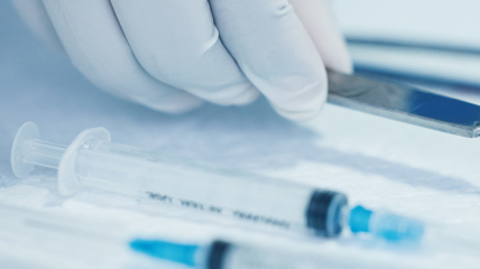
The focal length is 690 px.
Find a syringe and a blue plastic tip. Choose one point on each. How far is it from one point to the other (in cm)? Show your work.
Syringe: pixel (200, 186), depth ≈ 14.5 cm
Blue plastic tip: pixel (385, 225), depth ≈ 13.1 cm
Difference in the image plane ≈ 3.7 cm
Depth difference = 14.5 - 13.1 = 1.4 cm
Total distance = sqrt(difference in the image plane^2 + depth difference^2) = sqrt(3.7^2 + 1.4^2) = 4.0 cm
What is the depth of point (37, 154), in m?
0.158
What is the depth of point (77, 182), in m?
0.152
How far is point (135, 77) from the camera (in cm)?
18.4
